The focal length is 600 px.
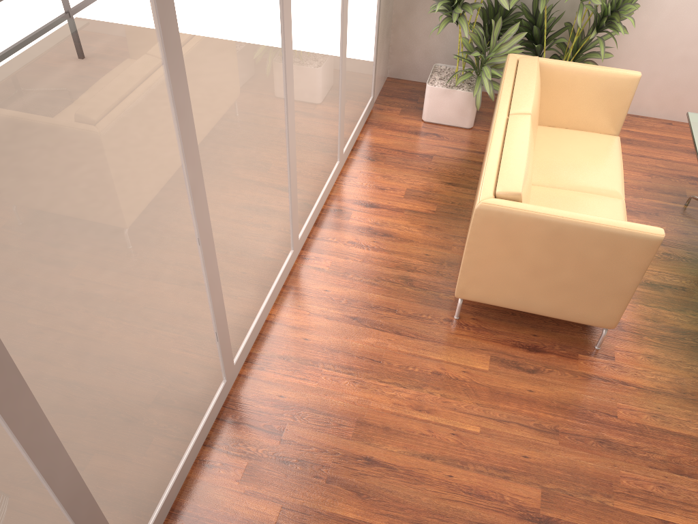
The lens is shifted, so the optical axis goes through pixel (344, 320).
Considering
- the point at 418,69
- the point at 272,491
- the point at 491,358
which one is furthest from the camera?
the point at 418,69

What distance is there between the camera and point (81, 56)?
144cm

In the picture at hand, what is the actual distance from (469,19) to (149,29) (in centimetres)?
364

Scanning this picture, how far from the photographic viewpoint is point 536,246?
2938 mm

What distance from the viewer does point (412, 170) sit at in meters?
4.46

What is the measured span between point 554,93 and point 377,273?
1771 mm

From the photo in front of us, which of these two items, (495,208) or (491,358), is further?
(491,358)

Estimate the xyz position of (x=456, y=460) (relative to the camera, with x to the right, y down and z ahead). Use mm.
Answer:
(521, 655, 2810)

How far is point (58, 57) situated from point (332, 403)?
2018 millimetres

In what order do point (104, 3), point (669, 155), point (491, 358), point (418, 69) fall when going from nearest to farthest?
point (104, 3) → point (491, 358) → point (669, 155) → point (418, 69)

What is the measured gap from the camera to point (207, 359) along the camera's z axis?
2651mm

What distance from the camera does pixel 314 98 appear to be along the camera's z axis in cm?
338

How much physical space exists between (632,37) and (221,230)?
4.03 meters

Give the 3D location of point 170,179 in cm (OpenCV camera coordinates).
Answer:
(-57, -47, 198)

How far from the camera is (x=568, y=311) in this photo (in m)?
3.17

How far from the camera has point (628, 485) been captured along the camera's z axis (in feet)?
9.02

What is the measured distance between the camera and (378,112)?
5.03m

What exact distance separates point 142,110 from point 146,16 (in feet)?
0.81

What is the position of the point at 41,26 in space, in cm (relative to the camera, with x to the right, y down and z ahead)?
(-65, -63, 129)

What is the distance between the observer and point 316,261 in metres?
3.73

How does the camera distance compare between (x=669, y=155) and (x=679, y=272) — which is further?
(x=669, y=155)

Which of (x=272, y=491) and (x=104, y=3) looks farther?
(x=272, y=491)

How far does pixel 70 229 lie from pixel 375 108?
3.99 meters
